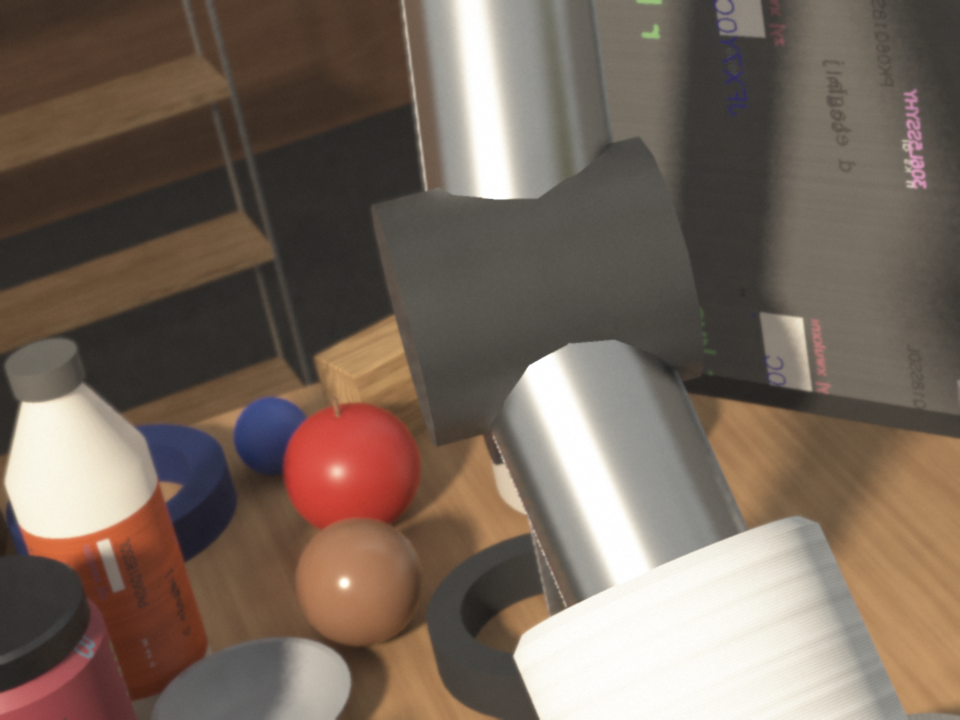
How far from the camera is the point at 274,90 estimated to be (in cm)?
387.3

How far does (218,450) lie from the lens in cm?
107.6

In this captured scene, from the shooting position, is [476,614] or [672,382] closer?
[672,382]

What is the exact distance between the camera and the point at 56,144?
2.743m

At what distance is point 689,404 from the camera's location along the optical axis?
465 millimetres

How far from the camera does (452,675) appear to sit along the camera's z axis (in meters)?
0.894

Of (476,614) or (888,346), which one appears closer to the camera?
(888,346)

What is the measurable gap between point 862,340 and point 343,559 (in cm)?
24.8

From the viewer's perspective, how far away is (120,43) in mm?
3730

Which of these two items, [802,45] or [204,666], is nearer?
[802,45]

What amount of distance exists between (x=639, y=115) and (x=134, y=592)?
0.961ft

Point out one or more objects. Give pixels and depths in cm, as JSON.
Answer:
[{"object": "ball", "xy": [266, 433], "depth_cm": 106.6}]

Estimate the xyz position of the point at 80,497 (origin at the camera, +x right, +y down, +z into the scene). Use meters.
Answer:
(-0.163, 0.056, 0.870)

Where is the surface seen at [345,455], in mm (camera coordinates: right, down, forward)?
(-63, 45, 991)

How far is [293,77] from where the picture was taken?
3877 mm

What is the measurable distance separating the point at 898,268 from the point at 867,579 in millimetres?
186

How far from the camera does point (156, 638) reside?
910 millimetres

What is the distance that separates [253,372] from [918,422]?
2374mm
